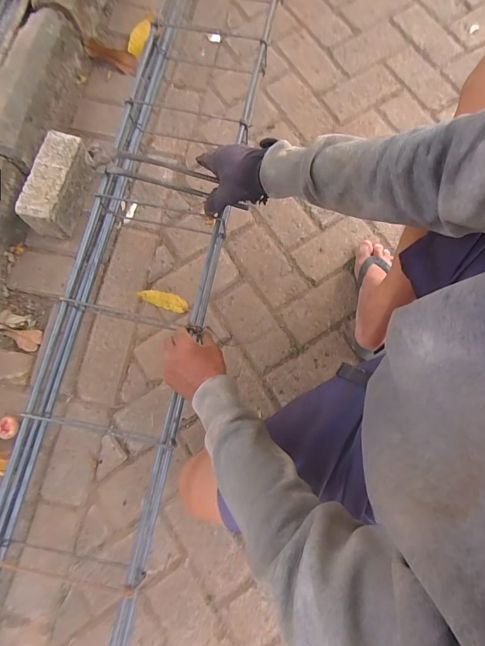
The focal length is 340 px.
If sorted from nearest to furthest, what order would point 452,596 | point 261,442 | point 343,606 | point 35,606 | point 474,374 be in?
point 452,596 → point 343,606 → point 474,374 → point 261,442 → point 35,606

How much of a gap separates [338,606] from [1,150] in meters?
0.90

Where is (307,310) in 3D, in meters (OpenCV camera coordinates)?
(0.146, -0.028, 0.771)

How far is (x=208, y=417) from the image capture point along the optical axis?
47.6 centimetres

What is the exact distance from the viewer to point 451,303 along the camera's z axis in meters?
0.29

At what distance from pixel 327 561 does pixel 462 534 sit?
0.10 meters

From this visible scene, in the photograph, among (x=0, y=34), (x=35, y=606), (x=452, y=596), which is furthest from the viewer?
(x=0, y=34)

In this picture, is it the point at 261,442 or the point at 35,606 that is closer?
the point at 261,442

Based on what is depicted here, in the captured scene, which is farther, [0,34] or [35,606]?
[0,34]

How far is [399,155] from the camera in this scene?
1.170 ft

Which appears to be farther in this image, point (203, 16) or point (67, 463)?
point (203, 16)

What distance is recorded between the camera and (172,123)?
82.2 centimetres

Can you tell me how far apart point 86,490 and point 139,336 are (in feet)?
1.09

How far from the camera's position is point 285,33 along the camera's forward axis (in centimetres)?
87.7

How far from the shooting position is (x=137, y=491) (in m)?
0.70

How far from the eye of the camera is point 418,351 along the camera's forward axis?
0.32 metres

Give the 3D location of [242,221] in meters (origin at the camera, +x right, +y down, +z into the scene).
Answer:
(0.001, -0.233, 0.786)

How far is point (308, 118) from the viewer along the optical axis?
2.800 feet

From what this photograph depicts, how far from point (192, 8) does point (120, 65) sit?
0.24 m

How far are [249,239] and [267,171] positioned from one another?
0.33 metres

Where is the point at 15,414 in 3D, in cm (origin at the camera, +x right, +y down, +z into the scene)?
(-47.0, 18.9, 71.1)

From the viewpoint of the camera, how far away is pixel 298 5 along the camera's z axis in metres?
0.89

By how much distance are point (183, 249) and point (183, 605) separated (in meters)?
0.72
